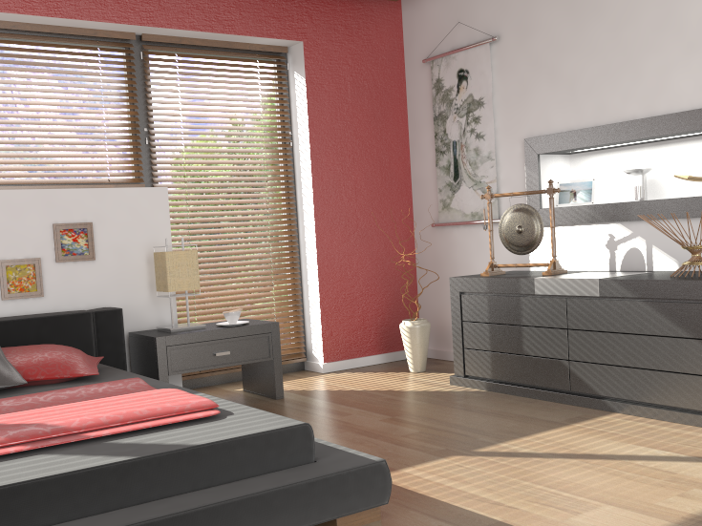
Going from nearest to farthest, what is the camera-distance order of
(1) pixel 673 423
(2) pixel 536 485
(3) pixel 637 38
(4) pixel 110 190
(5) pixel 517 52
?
(2) pixel 536 485 < (1) pixel 673 423 < (3) pixel 637 38 < (4) pixel 110 190 < (5) pixel 517 52

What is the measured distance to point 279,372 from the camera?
15.2 ft

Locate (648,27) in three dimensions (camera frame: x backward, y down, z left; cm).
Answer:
(-419, -117, -147)

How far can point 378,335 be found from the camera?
5675mm

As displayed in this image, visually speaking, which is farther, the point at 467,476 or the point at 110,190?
the point at 110,190

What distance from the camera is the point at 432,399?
4.36m

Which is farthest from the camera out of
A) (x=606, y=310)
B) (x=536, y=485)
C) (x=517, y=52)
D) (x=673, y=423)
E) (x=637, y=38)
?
(x=517, y=52)

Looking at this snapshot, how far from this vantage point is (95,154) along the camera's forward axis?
190 inches

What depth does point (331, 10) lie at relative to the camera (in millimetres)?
5487

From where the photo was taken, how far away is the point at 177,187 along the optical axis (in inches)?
200

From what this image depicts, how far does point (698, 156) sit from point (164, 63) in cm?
306

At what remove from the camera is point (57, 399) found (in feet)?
10.2

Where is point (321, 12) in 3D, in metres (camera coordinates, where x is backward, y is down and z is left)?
(-5.44, -1.59, 0.19)

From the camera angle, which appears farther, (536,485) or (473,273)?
(473,273)

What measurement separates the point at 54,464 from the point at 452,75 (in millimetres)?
3838

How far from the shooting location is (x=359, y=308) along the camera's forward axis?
18.4ft

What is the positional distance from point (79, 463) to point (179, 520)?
321 mm

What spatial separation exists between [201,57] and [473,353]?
2406 millimetres

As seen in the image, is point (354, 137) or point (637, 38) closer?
point (637, 38)

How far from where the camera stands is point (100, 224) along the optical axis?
179 inches

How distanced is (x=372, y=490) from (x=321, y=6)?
3736 millimetres

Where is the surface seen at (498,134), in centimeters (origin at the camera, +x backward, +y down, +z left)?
(-511, -78, -89)

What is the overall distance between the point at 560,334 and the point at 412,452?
3.73 ft
